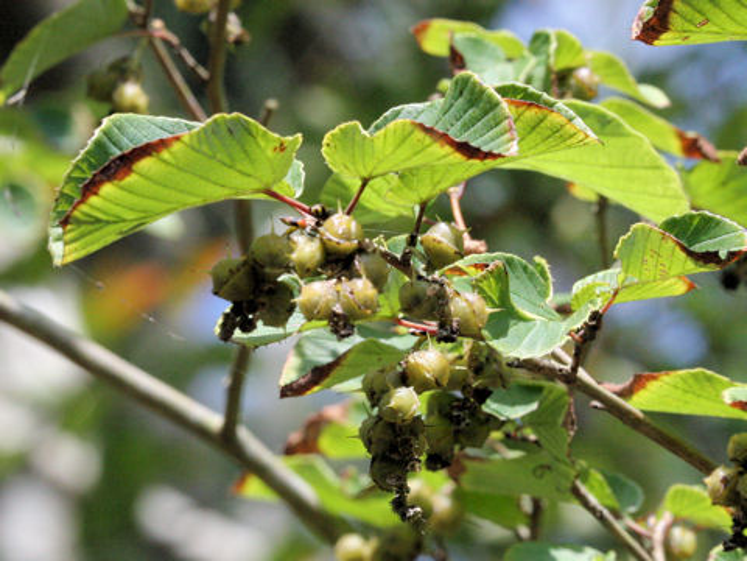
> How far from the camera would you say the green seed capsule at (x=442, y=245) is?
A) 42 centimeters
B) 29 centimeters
B
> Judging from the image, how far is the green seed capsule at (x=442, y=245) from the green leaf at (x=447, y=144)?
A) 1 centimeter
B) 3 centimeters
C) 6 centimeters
B
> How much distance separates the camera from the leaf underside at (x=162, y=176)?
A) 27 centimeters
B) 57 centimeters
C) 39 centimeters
A
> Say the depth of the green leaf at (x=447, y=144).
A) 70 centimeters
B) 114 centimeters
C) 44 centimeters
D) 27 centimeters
D
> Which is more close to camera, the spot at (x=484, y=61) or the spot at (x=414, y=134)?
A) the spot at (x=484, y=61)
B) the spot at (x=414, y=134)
B
